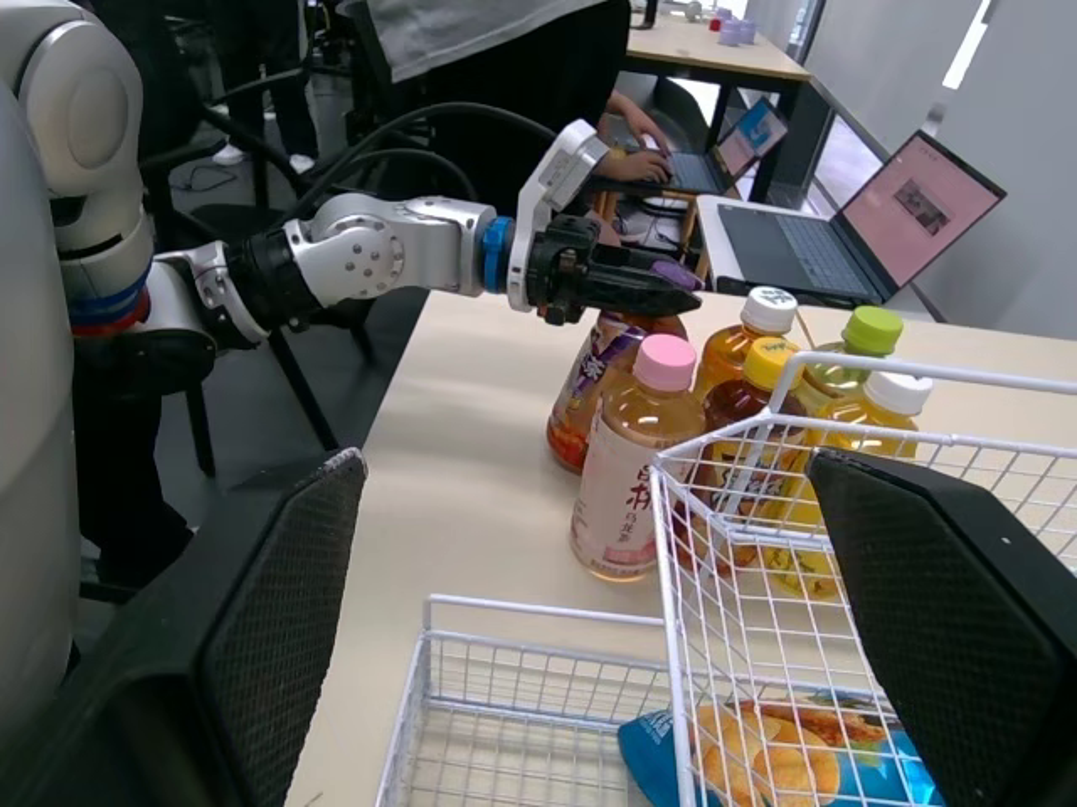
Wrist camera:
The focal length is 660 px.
- Listing them left to right as the camera sees them, which should I name first, the pink cap at [663, 365] or the laptop?
a. the pink cap
b. the laptop
- a. the pink cap
- Suppose you list the objects from nearest to farthest relative to the camera. Is the laptop listed later than the pink cap at [663, 365]?
a. no
b. yes
- b. yes
- If the picture were gradually cropped from its right side, which of the yellow bottle at [887, 402] or the pink cap at [663, 365] would survive longer?
a. the yellow bottle
b. the pink cap
- b. the pink cap
- With fake shallow focus locked on the nearest part of the scene, which of the yellow bottle at [887, 402] or the laptop would look softer?
a. the yellow bottle
b. the laptop
- b. the laptop
